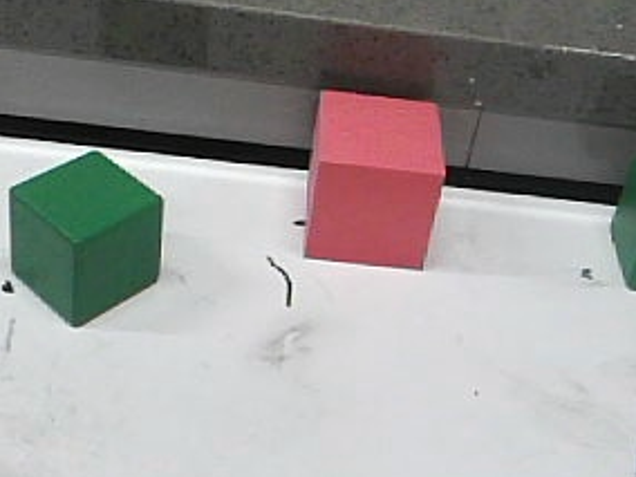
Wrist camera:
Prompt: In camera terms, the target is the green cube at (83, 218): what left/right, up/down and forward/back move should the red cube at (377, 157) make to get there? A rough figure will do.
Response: Left 13cm / down 2cm / back 4cm

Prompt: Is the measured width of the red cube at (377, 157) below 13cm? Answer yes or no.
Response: Yes

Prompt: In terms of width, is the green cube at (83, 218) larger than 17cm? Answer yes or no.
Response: No

